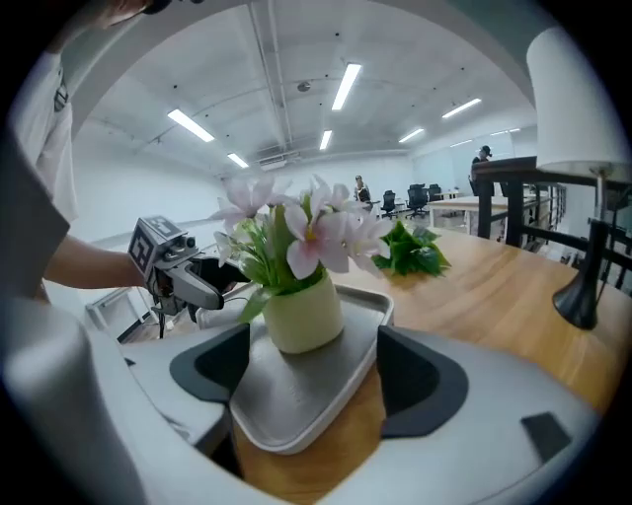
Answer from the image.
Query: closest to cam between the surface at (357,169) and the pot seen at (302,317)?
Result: The pot seen at (302,317)
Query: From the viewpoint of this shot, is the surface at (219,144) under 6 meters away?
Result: Yes
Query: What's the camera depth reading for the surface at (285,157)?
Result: Approximately 4.50 meters
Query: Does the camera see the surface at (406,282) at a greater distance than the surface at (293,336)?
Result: Yes
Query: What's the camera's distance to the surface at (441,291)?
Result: Approximately 0.21 meters
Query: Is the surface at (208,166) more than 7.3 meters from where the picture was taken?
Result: No
